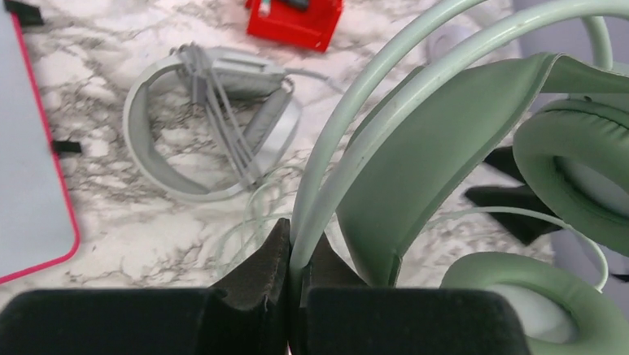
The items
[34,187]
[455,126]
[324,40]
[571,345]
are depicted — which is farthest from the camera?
[324,40]

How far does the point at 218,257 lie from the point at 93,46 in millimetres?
300

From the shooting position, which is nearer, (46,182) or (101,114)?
(46,182)

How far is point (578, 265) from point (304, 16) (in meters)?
0.73

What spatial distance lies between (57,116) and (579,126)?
48.6 centimetres

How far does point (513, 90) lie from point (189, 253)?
42.9cm

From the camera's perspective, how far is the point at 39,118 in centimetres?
37.2

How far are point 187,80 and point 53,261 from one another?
0.23 m

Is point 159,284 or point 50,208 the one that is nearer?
point 50,208

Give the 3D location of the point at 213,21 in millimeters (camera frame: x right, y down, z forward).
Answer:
(-140, -217, 490)

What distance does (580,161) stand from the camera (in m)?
0.16

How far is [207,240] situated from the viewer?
0.46 meters

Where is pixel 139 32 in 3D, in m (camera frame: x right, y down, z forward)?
(-0.223, -0.185, 0.449)

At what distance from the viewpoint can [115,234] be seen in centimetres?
41.8

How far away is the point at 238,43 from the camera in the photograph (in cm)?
50.2

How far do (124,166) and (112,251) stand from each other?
0.333 ft

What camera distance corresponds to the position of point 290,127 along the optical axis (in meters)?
0.42

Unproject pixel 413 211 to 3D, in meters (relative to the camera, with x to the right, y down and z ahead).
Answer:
(0.030, 0.010, 0.104)

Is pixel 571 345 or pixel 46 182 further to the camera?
pixel 46 182

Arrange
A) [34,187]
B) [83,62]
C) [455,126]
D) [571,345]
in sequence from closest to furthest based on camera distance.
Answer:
[455,126]
[571,345]
[34,187]
[83,62]

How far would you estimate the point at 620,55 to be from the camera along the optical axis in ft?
2.06

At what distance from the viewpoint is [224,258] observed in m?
0.47

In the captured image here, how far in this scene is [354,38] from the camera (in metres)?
0.58
